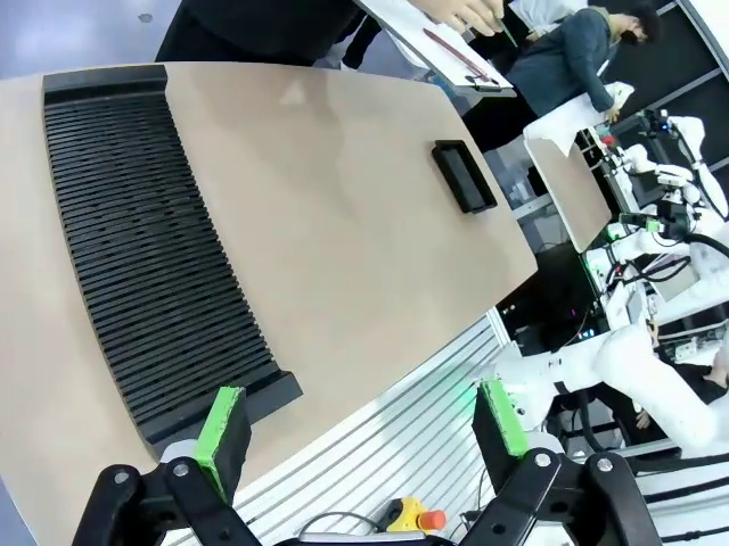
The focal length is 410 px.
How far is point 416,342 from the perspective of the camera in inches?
26.29

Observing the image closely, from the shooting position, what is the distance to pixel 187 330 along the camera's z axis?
0.414 metres

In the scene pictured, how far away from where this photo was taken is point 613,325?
176.3 cm

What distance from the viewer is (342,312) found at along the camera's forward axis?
59.1cm

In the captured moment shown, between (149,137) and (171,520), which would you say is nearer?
(171,520)

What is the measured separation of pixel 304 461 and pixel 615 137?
186.74 inches

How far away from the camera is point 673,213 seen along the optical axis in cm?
73.3

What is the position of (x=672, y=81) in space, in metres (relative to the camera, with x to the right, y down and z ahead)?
(3.256, -2.090, 3.111)

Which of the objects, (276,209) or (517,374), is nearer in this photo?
(276,209)

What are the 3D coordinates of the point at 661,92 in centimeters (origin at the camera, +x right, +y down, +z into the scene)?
(316.1, -198.6, 325.4)

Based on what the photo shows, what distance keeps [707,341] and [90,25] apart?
6.062 metres

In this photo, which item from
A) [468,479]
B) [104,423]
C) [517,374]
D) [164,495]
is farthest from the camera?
[517,374]

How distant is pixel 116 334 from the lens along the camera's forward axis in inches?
14.26

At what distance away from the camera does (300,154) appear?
649 mm

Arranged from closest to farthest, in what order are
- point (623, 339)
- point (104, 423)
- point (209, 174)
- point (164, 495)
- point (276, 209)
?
point (164, 495) → point (104, 423) → point (209, 174) → point (276, 209) → point (623, 339)

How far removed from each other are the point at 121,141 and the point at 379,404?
24.53 inches

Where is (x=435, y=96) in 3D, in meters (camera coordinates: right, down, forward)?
(0.198, -0.507, 1.056)

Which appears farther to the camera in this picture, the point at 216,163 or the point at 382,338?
the point at 382,338

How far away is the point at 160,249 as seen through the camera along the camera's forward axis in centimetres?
42.4

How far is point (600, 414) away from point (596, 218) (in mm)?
1468

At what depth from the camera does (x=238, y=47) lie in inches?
26.19

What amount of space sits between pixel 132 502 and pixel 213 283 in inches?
15.43

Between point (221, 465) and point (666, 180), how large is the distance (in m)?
1.003
